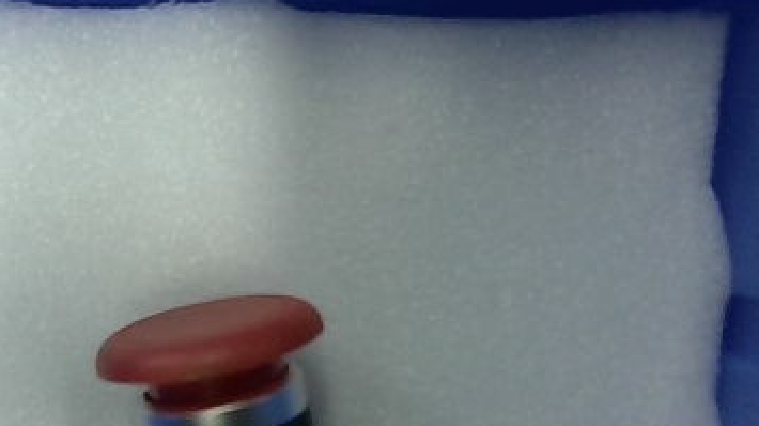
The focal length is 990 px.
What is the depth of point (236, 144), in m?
0.185
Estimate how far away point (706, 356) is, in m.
0.182
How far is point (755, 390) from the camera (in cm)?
17.1
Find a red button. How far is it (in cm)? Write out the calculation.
Position in the image: (217, 352)
Edge pixels: (100, 376), (318, 332)
Size in pixels = √((318 - 100)² + (376 - 332)²) = 222 px
Actual size ≈ 3.6 cm
Distance = focal length × actual size / size in pixels = 990 × 3.6 / 222 = 16.1 cm
